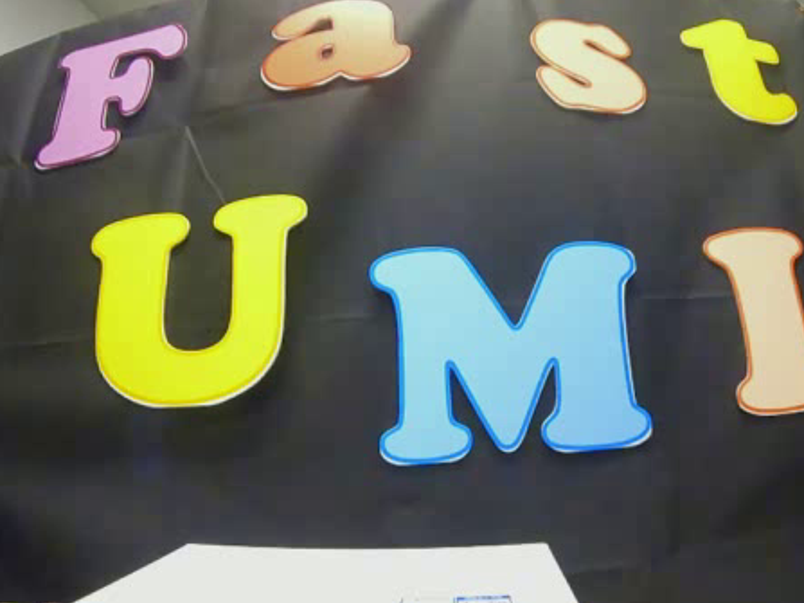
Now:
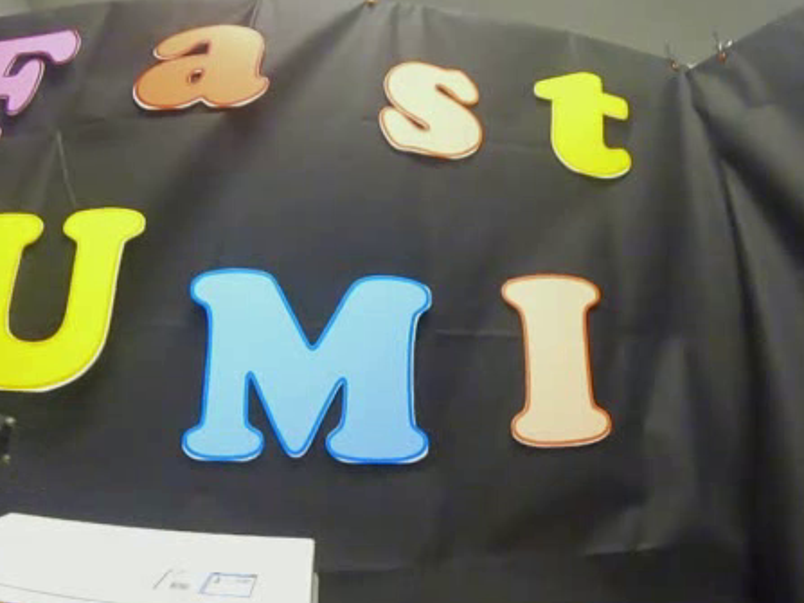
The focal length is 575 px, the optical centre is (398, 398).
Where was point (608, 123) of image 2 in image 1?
[763, 68]
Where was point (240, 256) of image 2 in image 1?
[418, 235]
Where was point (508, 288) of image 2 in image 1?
[710, 246]
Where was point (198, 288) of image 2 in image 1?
[378, 273]
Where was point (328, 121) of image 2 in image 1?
[482, 85]
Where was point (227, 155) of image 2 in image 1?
[381, 129]
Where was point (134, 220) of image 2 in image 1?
[293, 206]
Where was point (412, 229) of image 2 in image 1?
[597, 190]
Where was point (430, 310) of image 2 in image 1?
[636, 275]
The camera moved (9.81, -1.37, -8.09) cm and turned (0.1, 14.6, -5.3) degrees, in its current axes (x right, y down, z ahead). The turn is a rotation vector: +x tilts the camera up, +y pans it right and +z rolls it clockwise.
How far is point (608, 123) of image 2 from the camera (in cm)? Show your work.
In image 1: (763, 68)
Lens distortion: too large to triangulate
Estimated depth ≈ 93.5 cm
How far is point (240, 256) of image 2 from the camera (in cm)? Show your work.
In image 1: (418, 235)
Lens distortion: too large to triangulate
Estimated depth ≈ 78.8 cm
